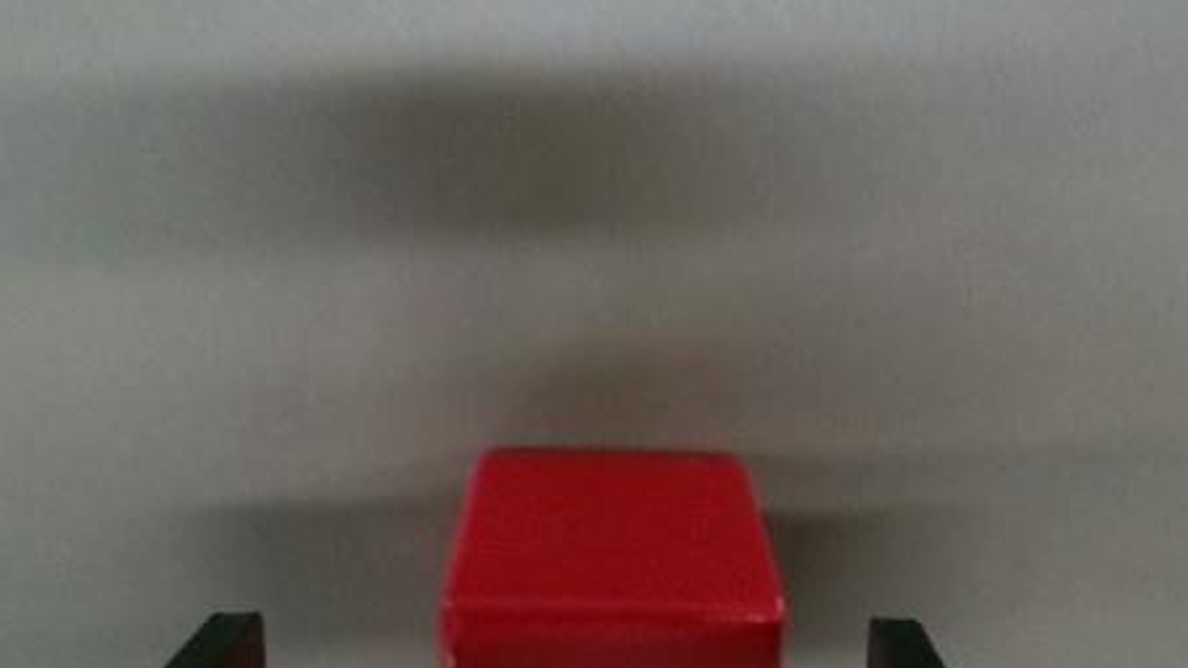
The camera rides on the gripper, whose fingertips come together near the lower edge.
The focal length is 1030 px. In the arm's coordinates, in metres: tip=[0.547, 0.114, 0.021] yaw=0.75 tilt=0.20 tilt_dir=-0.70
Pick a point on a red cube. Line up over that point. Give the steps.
Red cube: at (611, 592)
Spot straight below the gripper: (569, 641)
Offset right in the image: about 0.007 m
Offset up in the image: about 0.022 m
Image right, in the arm's axes = (cos(yaw), sin(yaw)) = (cos(0.75), sin(0.75)) = (0.732, 0.682)
Image up, in the arm's axes = (-sin(yaw), cos(yaw)) = (-0.682, 0.732)
Move = offset right * image right + offset up * image up = 0.007 * (0.732, 0.682) + 0.022 * (-0.682, 0.732) = (-0.010, 0.021) m
Target = tip + move = (0.547, 0.114) + (-0.010, 0.021) = (0.537, 0.135) m
Distance to move = sqrt((-0.010)^2 + 0.021^2) = 0.023 m
Already lined up (within 0.02 m)? 0.023 >= 0.02, so no
